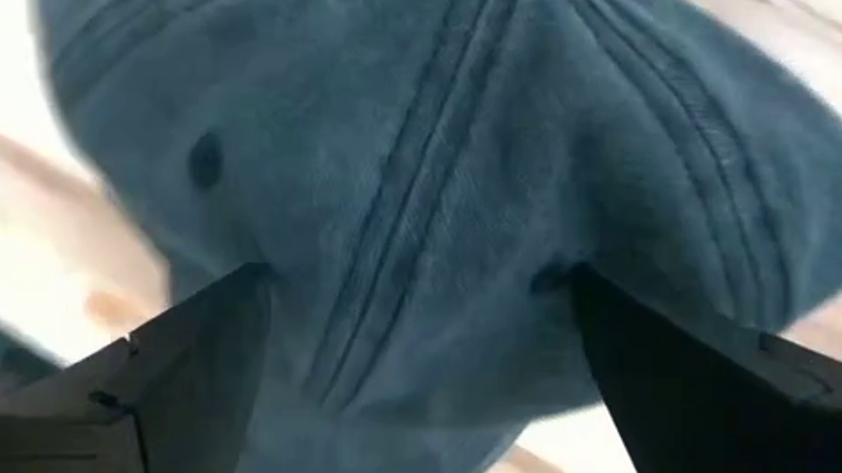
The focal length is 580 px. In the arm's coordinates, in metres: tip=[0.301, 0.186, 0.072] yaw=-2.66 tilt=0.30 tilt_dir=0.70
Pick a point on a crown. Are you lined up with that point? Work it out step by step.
Crown: pixel (475, 147)
Where the gripper would land: (433, 282)
Error right in the picture: about 0.006 m
Error up in the picture: about 0.027 m
Picture right, in the arm's axes = (cos(yaw), sin(yaw)) = (cos(-2.66), sin(-2.66)) = (-0.886, -0.463)
Picture up, in the arm's axes = (-sin(yaw), cos(yaw)) = (0.463, -0.886)
Move = error right * picture right + error up * picture up = 0.006 * (-0.886, -0.463) + 0.027 * (0.463, -0.886) = (0.007, -0.027) m
New position = tip + move = (0.301, 0.186) + (0.007, -0.027) = (0.308, 0.159) m
Length of the move = sqrt(0.007^2 + (-0.027)^2) = 0.028 m
Lined up (within 0.02 m)? 0.028 >= 0.02, so no
